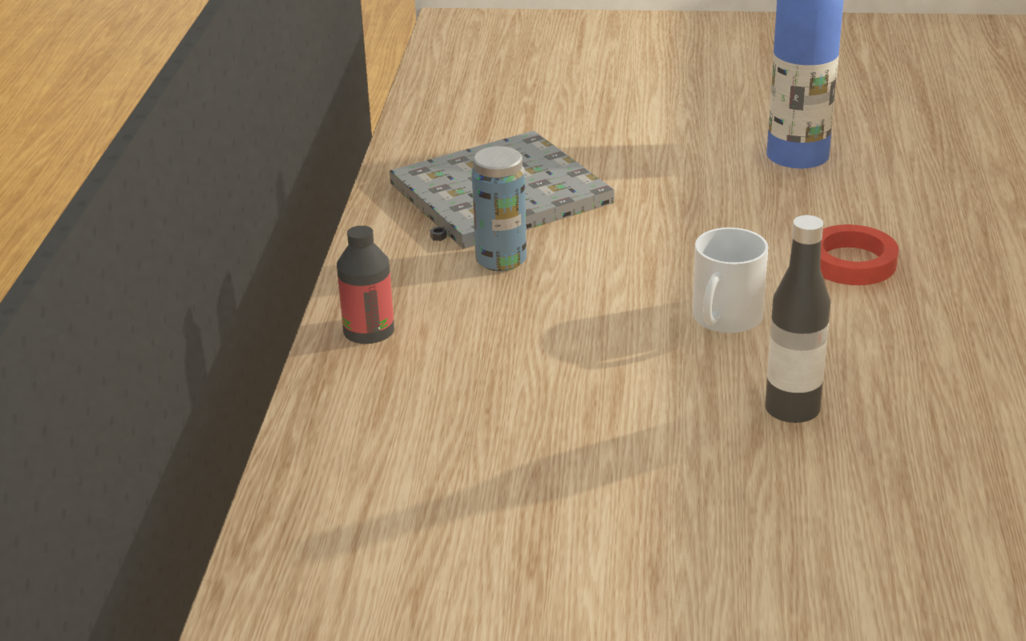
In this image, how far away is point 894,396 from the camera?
5.726ft

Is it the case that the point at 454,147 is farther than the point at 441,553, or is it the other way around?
the point at 454,147

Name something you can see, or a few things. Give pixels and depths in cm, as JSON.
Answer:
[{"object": "box", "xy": [545, 186], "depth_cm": 213.4}]

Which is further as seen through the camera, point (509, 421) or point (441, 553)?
point (509, 421)

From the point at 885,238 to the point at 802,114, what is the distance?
257mm

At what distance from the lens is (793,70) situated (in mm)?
2131

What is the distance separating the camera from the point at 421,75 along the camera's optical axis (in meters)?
2.504

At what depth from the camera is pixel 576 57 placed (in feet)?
8.363

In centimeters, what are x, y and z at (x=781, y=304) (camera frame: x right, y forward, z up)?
(27.9, 164.4, 1.7)

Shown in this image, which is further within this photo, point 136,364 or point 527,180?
point 527,180

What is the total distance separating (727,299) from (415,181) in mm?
524

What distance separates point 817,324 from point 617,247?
0.443 m

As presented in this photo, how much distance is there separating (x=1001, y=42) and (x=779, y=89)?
1.954 ft

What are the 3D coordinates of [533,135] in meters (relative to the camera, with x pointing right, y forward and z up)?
(0.029, 2.264, 0.264)

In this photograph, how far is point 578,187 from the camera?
2.129 metres

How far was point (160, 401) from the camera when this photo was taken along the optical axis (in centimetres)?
173.0

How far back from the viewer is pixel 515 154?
193.9cm

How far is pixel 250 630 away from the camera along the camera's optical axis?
146.2cm
